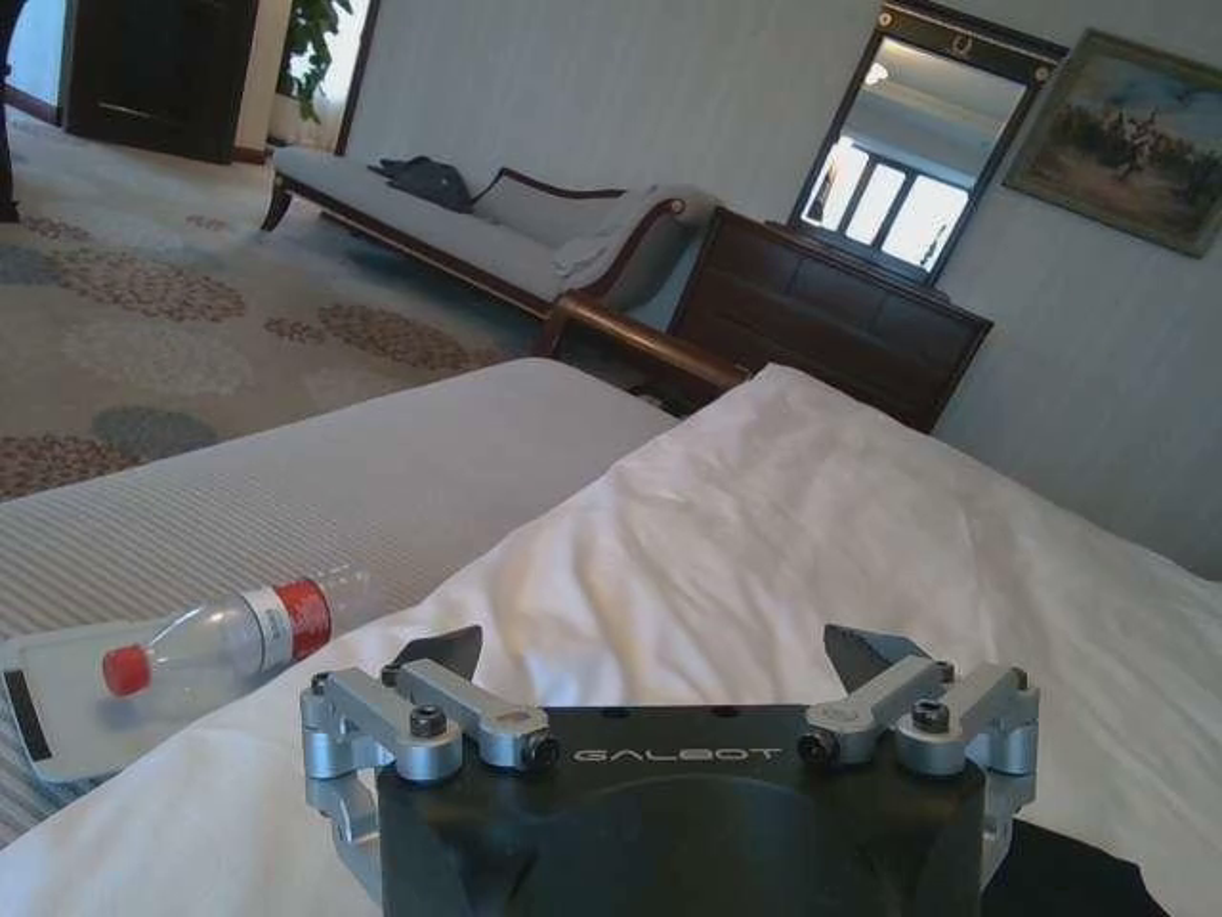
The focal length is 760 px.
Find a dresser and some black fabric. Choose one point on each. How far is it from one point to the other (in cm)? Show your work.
Dresser: pixel (770, 297), depth ≈ 293.1 cm
Black fabric: pixel (426, 180), depth ≈ 338.2 cm
Gap in the image plane ≈ 158.2 cm
Depth gap = 338.2 − 293.1 = 45.1 cm
Distance = √(gap in the image plane² + depth gap²) = √(158.2² + 45.1²) = 164.5 cm
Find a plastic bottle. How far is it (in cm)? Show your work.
Pixel: (205, 658)
Edges: (125, 696), (368, 575)
Size in the image = √((368 − 125)² + (696 − 575)²) = 271 px
Physical size ≈ 19.4 cm
Distance = focal length × physical size / size in the image = 760 × 19.4 / 271 = 54.4 cm
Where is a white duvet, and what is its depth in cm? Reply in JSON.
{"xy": [783, 514], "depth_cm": 84.6}
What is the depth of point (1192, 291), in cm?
283.2
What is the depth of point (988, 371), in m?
3.12
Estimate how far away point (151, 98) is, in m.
3.62
